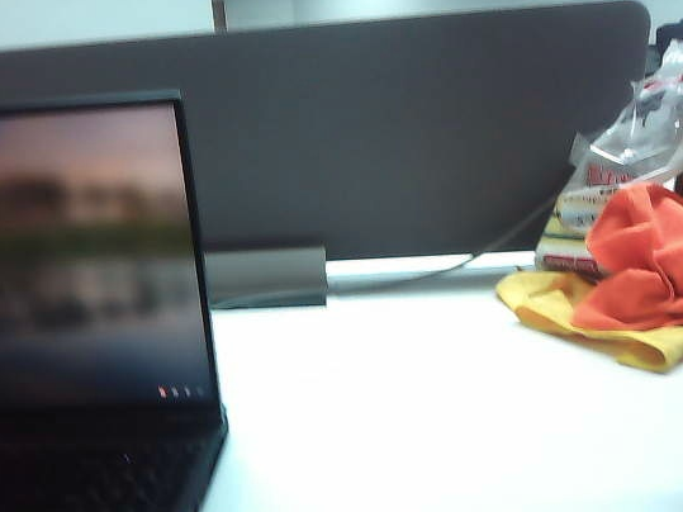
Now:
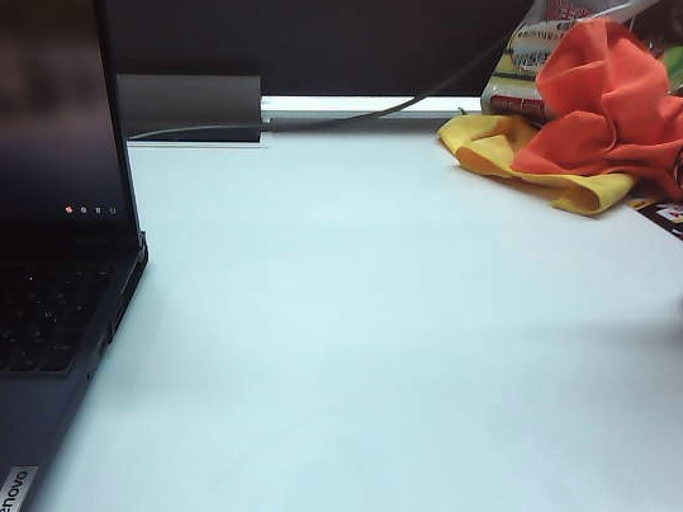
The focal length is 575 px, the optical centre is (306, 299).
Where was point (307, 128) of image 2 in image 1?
[370, 289]
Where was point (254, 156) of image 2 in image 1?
[322, 317]
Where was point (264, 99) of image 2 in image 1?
[329, 264]
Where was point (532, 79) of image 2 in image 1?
[582, 239]
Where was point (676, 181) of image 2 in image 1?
out of view
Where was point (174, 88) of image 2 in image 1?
[250, 261]
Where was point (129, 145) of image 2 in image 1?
[211, 315]
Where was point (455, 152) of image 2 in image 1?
[514, 310]
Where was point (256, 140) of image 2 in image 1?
[323, 302]
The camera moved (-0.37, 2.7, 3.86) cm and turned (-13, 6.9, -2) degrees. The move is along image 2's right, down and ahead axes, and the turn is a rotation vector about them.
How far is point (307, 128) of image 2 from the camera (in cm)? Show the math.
Match in image 1: (370, 289)
Lens distortion: small
Without the rotation = (370, 289) rotated by (13, -6.9, 2) degrees = (304, 157)
Disparity in y = 157 - 128 = 29 px
Pixels from centre = 157 - 299 = -142 px
Depth = (focal length × move down - pixels from centre × move ahead) / disparity = (575 × 2.7 - (-142) × 3.86) / 29 = (1552.5 - (-548.12)) / 29 = 2100.62 / 29 = 72.4 cm
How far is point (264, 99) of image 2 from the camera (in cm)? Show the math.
Match in image 1: (329, 264)
Lens distortion: small
Without the rotation = (329, 264) rotated by (13, -6.9, 2) degrees = (262, 128)
Disparity in y = 128 - 99 = 29 px
Pixels from centre = 128 - 299 = -171 px
Depth = (focal length × move down - pixels from centre × move ahead) / disparity = (575 × 2.7 - (-171) × 3.86) / 29 = (1552.5 - (-660.06)) / 29 = 2212.56 / 29 = 76.3 cm
